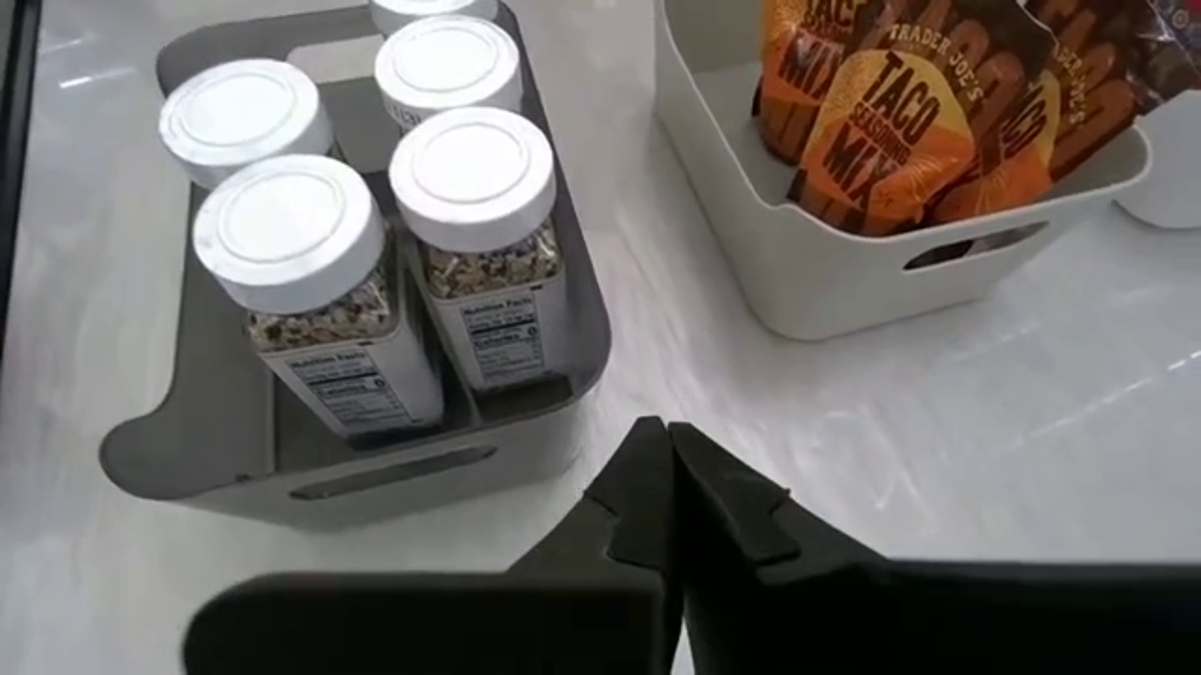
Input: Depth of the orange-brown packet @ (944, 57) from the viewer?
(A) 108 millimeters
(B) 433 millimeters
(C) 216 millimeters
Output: C
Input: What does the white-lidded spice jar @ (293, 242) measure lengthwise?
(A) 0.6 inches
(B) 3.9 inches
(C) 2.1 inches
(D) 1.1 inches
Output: B
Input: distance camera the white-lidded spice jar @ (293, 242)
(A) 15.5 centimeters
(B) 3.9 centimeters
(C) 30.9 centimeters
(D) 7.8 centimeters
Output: A
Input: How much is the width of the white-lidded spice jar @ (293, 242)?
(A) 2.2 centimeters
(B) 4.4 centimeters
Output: B
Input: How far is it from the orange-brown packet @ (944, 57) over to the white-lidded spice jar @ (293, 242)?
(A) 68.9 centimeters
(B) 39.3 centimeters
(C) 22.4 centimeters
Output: C
